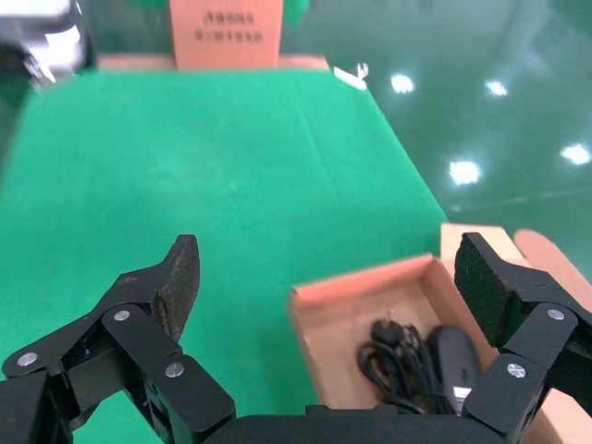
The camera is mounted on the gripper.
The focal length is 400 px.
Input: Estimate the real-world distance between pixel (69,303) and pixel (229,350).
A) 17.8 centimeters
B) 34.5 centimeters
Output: A
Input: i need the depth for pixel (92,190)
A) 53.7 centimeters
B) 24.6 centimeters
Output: A
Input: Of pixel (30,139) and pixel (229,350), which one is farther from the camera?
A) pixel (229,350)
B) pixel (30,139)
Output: B
